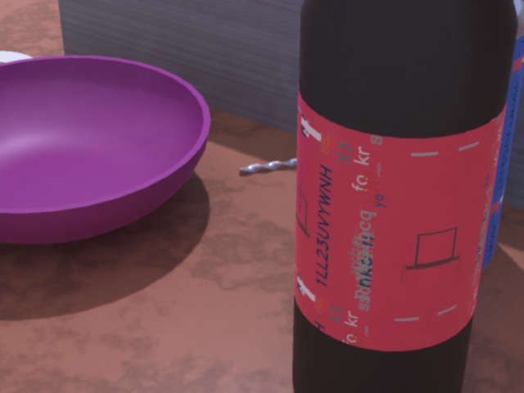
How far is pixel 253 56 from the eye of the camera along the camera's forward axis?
486 mm

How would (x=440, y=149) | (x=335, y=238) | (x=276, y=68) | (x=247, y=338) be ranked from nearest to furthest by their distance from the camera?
(x=440, y=149), (x=335, y=238), (x=247, y=338), (x=276, y=68)

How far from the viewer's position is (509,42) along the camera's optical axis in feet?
0.843

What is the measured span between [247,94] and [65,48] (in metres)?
0.130

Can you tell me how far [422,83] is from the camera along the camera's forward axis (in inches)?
9.80

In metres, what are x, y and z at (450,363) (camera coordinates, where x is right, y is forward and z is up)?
(0.061, 0.312, -0.054)

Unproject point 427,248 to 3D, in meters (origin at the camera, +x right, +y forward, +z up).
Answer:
(0.047, 0.278, -0.015)

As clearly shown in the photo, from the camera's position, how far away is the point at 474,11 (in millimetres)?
246

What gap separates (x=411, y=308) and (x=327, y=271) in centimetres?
2.7

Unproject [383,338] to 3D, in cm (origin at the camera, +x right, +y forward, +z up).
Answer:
(3.7, 29.6, -4.3)

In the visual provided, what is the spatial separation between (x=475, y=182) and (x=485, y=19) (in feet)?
0.159

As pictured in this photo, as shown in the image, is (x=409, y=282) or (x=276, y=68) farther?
(x=276, y=68)

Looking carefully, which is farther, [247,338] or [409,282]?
[247,338]

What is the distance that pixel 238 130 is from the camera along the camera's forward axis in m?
0.497

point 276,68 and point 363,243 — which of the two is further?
point 276,68

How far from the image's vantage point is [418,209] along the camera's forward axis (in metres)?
0.270

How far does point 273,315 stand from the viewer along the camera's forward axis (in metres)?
0.374

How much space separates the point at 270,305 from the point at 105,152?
0.137 metres

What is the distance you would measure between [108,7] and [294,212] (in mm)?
176

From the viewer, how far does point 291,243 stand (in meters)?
0.414

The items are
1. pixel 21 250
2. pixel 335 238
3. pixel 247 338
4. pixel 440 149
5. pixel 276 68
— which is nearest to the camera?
pixel 440 149

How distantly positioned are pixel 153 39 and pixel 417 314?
0.917 ft

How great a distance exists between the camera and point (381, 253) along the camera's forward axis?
0.279m
